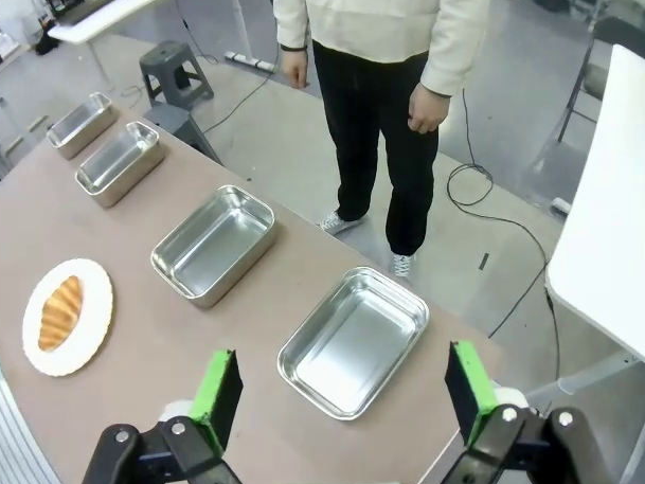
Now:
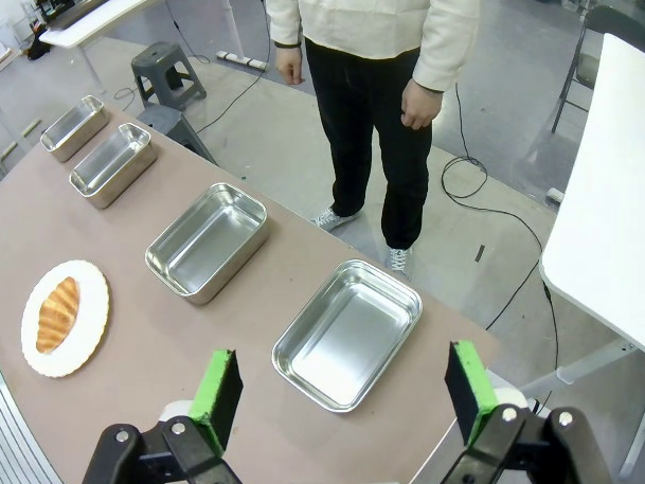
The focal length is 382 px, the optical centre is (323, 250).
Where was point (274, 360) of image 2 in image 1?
[280, 366]
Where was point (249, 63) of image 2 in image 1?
[257, 64]
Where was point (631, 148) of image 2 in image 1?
[639, 161]
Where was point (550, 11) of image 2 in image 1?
[558, 20]
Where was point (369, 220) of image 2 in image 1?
[373, 225]
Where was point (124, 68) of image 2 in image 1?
[132, 66]
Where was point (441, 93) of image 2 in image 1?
[448, 98]
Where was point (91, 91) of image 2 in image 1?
[99, 88]
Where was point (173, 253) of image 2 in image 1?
[179, 255]
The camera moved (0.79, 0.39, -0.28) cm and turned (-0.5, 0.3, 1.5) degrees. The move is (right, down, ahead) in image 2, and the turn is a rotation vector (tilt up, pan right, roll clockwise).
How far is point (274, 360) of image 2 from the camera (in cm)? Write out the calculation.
In image 1: (280, 366)
Lens distortion: small
Without the rotation = (280, 366) rotated by (0.5, -0.3, -1.5) degrees = (281, 364)
Shift in x = 281 - 274 = 7 px, too small to triangulate
Depth ~ 45.8 cm
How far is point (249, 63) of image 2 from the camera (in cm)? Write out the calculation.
In image 1: (257, 64)
Lens distortion: too large to triangulate
Depth ~ 242.7 cm
